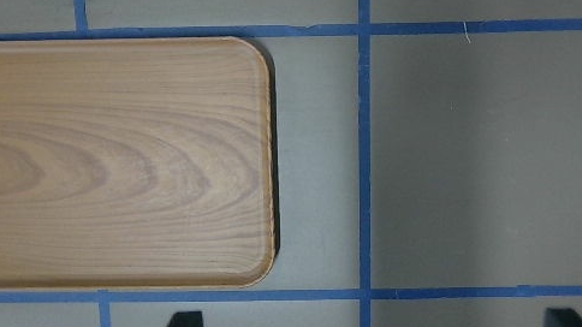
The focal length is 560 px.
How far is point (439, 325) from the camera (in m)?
0.516
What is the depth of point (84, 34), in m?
0.482
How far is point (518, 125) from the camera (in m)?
0.487
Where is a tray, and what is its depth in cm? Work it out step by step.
Pixel: (105, 164)
Endpoints: (106, 41), (107, 287)
Apparent span = sqrt((107 - 106)^2 + (287 - 41)^2) = 246 px
Actual span: about 22.5 cm
Distance = focal length * actual span / apparent span = 560 * 22.5 / 246 = 51.2 cm
